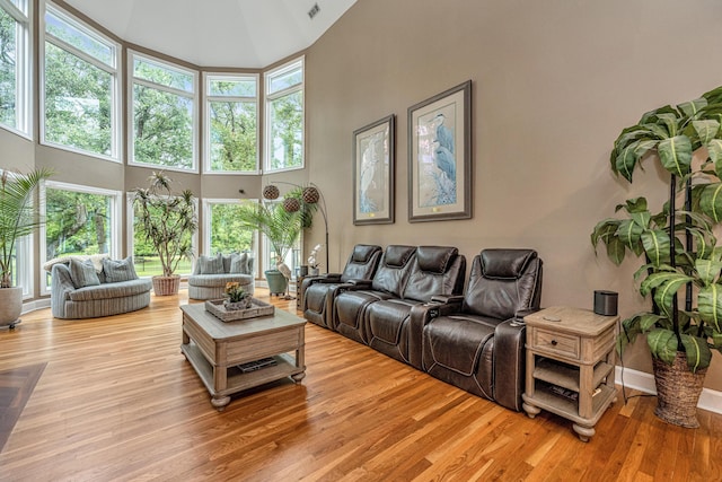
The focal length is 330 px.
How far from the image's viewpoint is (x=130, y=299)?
16.3 feet

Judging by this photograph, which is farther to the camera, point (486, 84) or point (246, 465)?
point (486, 84)

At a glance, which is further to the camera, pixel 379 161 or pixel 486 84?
pixel 379 161

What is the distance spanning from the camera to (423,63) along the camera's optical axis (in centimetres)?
404

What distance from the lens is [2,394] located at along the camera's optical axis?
2.39 meters

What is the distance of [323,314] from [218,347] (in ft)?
6.53

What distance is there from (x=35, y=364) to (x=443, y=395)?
3.64 m

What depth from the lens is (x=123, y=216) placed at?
6465mm

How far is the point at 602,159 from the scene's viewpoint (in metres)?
2.58

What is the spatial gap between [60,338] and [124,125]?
450 cm

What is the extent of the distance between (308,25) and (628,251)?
6.21m

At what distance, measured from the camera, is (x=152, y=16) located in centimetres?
633

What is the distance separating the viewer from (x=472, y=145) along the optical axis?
3469 millimetres

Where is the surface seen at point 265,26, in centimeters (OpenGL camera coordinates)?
(-193, 434, -659)

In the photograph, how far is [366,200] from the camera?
4.98 m

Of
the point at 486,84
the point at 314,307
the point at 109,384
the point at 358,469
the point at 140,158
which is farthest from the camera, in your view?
the point at 140,158

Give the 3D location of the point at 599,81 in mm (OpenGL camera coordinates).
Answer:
(1909, 1273, -2604)

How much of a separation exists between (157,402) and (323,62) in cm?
586

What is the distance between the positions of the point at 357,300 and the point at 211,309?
4.87ft

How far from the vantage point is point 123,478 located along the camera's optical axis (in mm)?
1585

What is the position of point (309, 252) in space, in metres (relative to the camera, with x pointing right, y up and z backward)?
(-1.03, -0.23, -6.55)

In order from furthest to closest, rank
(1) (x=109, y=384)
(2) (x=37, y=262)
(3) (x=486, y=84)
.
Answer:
(2) (x=37, y=262) → (3) (x=486, y=84) → (1) (x=109, y=384)
